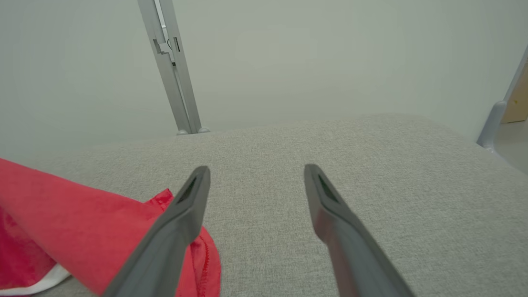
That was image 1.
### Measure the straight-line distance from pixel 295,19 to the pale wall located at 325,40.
Roughly 94 mm

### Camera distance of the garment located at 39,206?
Roughly 179 mm

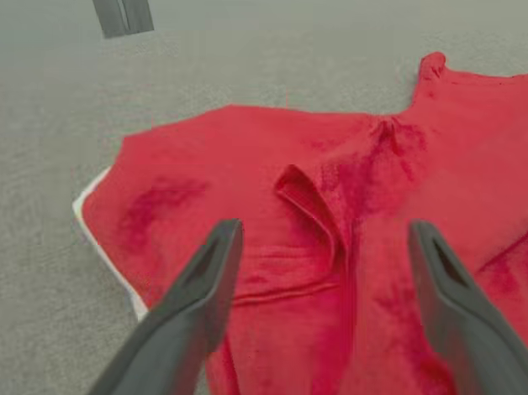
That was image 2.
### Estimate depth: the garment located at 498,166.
Roughly 208 mm

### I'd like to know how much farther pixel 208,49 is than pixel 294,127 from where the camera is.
Roughly 125 mm

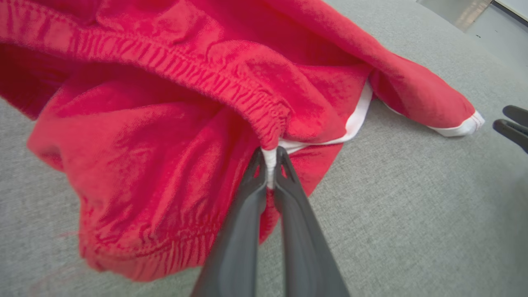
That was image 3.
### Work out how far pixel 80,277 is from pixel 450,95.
Roughly 286 mm

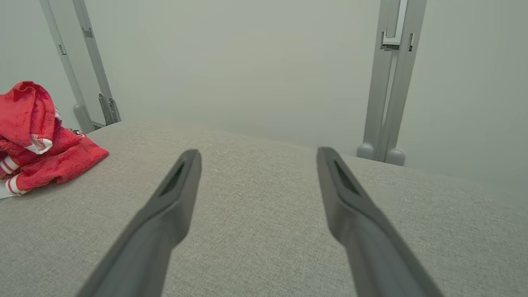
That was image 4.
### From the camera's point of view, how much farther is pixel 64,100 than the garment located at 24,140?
Roughly 629 mm

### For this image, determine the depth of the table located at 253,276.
Roughly 266 mm

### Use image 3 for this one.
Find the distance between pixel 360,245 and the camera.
Roughly 123 mm

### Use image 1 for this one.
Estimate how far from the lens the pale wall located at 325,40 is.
Roughly 627 mm

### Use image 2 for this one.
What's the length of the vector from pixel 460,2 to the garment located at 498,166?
Roughly 321 mm

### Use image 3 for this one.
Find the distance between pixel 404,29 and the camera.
Roughly 307 mm

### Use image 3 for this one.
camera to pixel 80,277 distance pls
Roughly 87 mm

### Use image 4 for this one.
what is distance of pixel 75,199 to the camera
Roughly 372 mm

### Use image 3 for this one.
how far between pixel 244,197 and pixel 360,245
Roughly 92 mm

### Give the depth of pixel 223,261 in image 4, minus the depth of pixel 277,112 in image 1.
-442 mm

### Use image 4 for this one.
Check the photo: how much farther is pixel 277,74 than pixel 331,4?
Roughly 136 mm

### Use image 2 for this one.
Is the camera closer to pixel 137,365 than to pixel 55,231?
Yep

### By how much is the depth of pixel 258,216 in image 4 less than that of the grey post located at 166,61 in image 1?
293 mm

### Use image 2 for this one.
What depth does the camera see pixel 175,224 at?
Roughly 172 mm

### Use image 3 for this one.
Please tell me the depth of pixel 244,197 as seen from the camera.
Roughly 73 mm

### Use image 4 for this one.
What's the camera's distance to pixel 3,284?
Roughly 272 mm

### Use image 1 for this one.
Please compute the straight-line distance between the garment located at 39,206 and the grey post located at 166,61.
Roughly 532 mm

